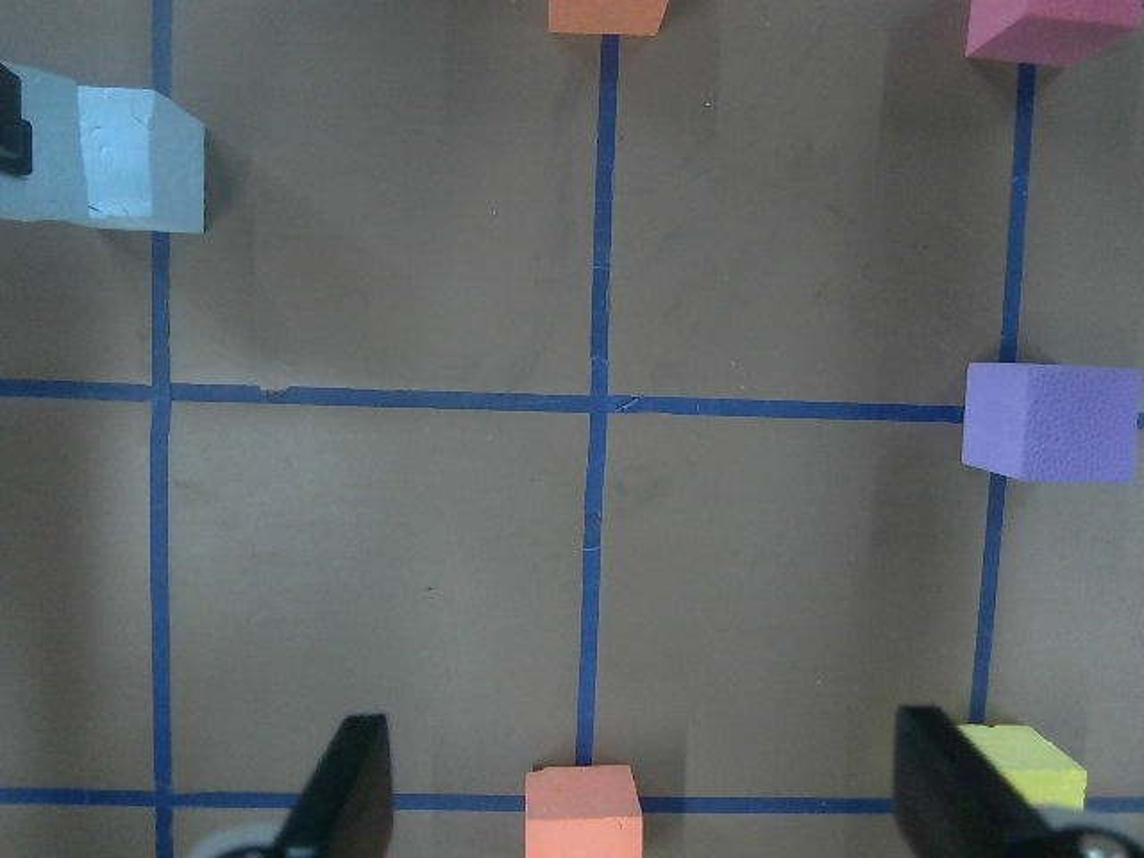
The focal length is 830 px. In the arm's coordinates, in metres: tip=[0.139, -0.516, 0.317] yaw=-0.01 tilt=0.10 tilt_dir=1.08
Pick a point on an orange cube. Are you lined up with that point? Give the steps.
Orange cube: pixel (581, 812)
Where the gripper would land: (574, 515)
Error right in the image ≈ -0.001 m
Error up in the image ≈ -0.153 m
Image right, in the arm's axes = (cos(yaw), sin(yaw)) = (cos(-0.01), sin(-0.01)) = (1.000, -0.010)
Image up, in the arm's axes = (-sin(yaw), cos(yaw)) = (0.010, 1.000)
Move = error right × image right + error up × image up = -0.001 × (1.000, -0.010) + (-0.153) × (0.010, 1.000) = (-0.003, -0.153) m
Target = tip + move = (0.139, -0.516) + (-0.003, -0.153) = (0.136, -0.669) m
Distance to move = √((-0.003)² + (-0.153)²) = 0.153 m
Lined up (within 0.02 m)? 0.153 ≥ 0.02, so no
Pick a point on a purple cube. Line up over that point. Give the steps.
Purple cube: pixel (1043, 424)
Where the gripper would land: (574, 515)
Error right in the image ≈ 0.237 m
Error up in the image ≈ 0.048 m
Image right, in the arm's axes = (cos(yaw), sin(yaw)) = (cos(-0.01), sin(-0.01)) = (1.000, -0.010)
Image up, in the arm's axes = (-sin(yaw), cos(yaw)) = (0.010, 1.000)
Move = error right × image right + error up × image up = 0.237 × (1.000, -0.010) + 0.048 × (0.010, 1.000) = (0.237, 0.046) m
Target = tip + move = (0.139, -0.516) + (0.237, 0.046) = (0.376, -0.470) m
Distance to move = √(0.237² + 0.046²) = 0.241 m
Lined up already (within 0.02 m)? 0.241 ≥ 0.02, so no
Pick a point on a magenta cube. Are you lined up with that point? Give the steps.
Magenta cube: pixel (1014, 31)
Where the gripper would land: (574, 515)
Error right in the image ≈ 0.231 m
Error up in the image ≈ 0.250 m
Image right, in the arm's axes = (cos(yaw), sin(yaw)) = (cos(-0.01), sin(-0.01)) = (1.000, -0.010)
Image up, in the arm's axes = (-sin(yaw), cos(yaw)) = (0.010, 1.000)
Move = error right × image right + error up × image up = 0.231 × (1.000, -0.010) + 0.250 × (0.010, 1.000) = (0.234, 0.248) m
Target = tip + move = (0.139, -0.516) + (0.234, 0.248) = (0.373, -0.268) m
Distance to move = √(0.234² + 0.248²) = 0.341 m
Lined up (within 0.02 m)? 0.341 ≥ 0.02, so no
